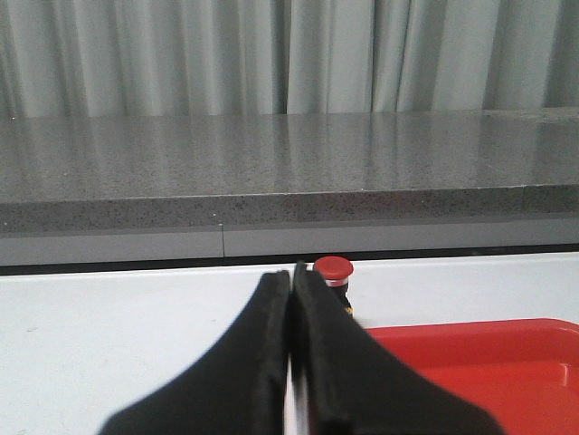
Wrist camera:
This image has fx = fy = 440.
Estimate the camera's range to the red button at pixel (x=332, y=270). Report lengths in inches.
Roughly 16.1 inches from the viewpoint.

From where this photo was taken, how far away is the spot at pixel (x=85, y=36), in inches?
About 39.1 inches.

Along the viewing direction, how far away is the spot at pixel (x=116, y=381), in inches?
The depth is 15.1 inches.

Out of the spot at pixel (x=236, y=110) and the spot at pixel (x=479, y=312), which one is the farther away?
The spot at pixel (x=236, y=110), I'd say.

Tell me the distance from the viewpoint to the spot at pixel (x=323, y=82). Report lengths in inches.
Around 40.9 inches.

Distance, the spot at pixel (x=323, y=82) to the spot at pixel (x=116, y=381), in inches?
It's about 32.0 inches.

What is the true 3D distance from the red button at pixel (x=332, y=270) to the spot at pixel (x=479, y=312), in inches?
About 7.1 inches, straight-line.

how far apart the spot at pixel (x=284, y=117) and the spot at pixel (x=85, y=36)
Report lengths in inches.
It's about 18.7 inches.

